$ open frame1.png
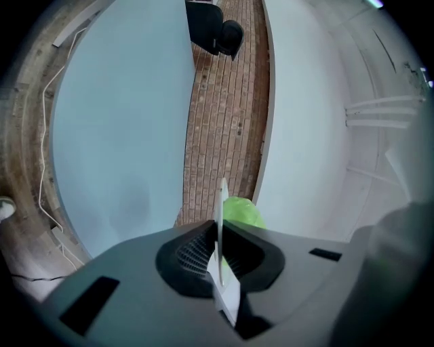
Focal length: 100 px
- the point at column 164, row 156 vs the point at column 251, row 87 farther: The point at column 251, row 87
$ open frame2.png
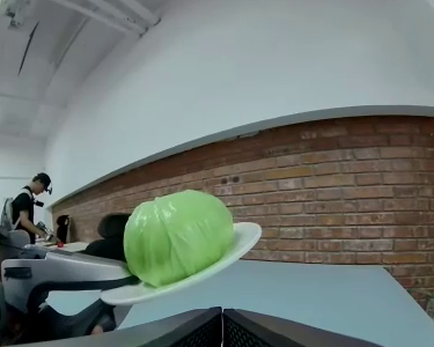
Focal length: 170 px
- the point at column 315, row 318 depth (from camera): 27.9 centimeters
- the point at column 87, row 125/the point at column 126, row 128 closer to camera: The point at column 126, row 128
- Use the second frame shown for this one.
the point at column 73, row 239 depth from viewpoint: 215.5 centimeters
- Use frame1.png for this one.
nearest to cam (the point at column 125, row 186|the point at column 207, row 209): The point at column 125, row 186
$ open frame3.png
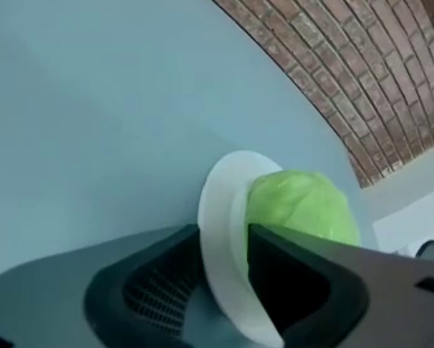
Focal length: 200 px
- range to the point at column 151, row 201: 10.8 centimeters
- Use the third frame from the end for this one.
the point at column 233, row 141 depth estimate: 81.8 centimeters
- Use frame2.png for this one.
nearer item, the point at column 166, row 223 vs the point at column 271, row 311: The point at column 166, row 223
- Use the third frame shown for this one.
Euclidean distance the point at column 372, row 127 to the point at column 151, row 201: 81.8 centimeters
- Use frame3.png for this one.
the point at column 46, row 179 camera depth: 7.5 centimeters
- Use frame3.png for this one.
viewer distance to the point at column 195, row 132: 15.7 centimeters
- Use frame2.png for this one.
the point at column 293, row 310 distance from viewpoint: 32.9 centimeters
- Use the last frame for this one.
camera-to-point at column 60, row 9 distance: 10.3 centimeters
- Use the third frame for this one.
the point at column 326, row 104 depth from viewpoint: 59.5 centimeters
